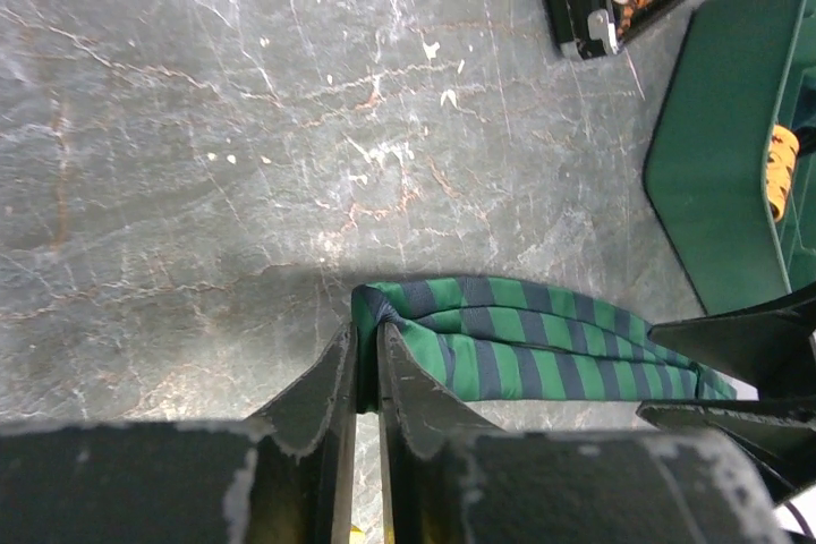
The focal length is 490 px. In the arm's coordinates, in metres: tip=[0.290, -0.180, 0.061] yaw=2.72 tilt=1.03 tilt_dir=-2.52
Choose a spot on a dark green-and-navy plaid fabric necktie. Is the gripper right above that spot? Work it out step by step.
Dark green-and-navy plaid fabric necktie: at (515, 340)
Going straight down, the gripper lands at: (279, 316)
Gap right in the image ≈ 0.154 m
Gap up in the image ≈ -0.028 m
Image right, in the arm's axes = (cos(yaw), sin(yaw)) = (cos(2.72), sin(2.72)) = (-0.912, 0.409)
Image up, in the arm's axes = (-sin(yaw), cos(yaw)) = (-0.409, -0.912)
Move = gap right × image right + gap up × image up = 0.154 × (-0.912, 0.409) + (-0.028) × (-0.409, -0.912) = (-0.129, 0.089) m
New position = tip + move = (0.290, -0.180) + (-0.129, 0.089) = (0.161, -0.091) m
Length of the move = √((-0.129)² + 0.089²) = 0.157 m
Lined up (within 0.02 m)? 0.157 ≥ 0.02, so no
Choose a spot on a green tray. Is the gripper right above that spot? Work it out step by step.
Green tray: at (755, 45)
Going straight down, the gripper lands at: (279, 316)
Gap right in the image ≈ 0.382 m
Gap up in the image ≈ 0.182 m
Image right, in the arm's axes = (cos(yaw), sin(yaw)) = (cos(2.72), sin(2.72)) = (-0.912, 0.409)
Image up, in the arm's axes = (-sin(yaw), cos(yaw)) = (-0.409, -0.912)
Move = gap right × image right + gap up × image up = 0.382 × (-0.912, 0.409) + 0.182 × (-0.409, -0.912) = (-0.423, -0.010) m
New position = tip + move = (0.290, -0.180) + (-0.423, -0.010) = (-0.133, -0.190) m
Length of the move = √((-0.423)² + (-0.010)²) = 0.423 m
Lined up (within 0.02 m)? 0.423 ≥ 0.02, so no
